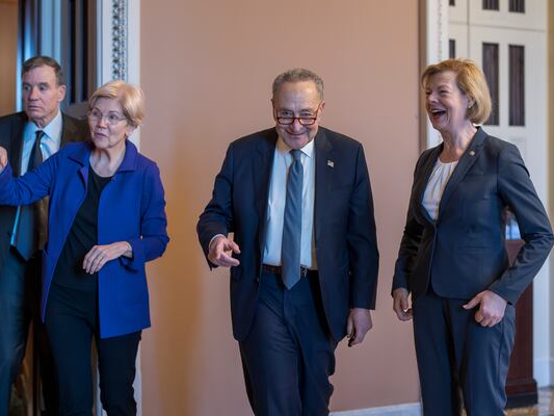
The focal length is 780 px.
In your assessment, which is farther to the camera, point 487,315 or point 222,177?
point 222,177

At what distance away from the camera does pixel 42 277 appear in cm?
325

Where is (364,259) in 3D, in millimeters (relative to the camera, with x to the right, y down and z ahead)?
(329, 194, 2921)

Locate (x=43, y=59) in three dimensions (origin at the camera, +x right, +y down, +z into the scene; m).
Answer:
(-1.02, -0.64, 3.39)

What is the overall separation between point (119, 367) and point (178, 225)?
42.5 inches

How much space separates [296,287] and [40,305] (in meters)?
1.23

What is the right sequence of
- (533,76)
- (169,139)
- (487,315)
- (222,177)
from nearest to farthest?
(487,315), (222,177), (169,139), (533,76)

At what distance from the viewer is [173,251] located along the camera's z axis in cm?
391

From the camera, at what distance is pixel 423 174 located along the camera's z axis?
2.90 m

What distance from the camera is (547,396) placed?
16.9ft

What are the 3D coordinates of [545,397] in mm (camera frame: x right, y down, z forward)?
(1781, 1260, 5132)

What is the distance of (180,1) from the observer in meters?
3.90

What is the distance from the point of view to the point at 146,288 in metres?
3.09

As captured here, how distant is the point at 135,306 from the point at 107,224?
1.11 feet

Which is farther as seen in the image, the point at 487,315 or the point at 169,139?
the point at 169,139

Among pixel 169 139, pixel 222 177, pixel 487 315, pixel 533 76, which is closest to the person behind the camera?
pixel 487 315

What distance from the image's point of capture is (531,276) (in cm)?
257

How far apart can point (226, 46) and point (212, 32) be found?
96 millimetres

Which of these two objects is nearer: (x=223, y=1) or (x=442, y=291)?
(x=442, y=291)

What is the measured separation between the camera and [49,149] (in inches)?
133

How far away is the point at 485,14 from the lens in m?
5.17

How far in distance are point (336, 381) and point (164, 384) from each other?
97 cm

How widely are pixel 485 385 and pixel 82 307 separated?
4.90 feet
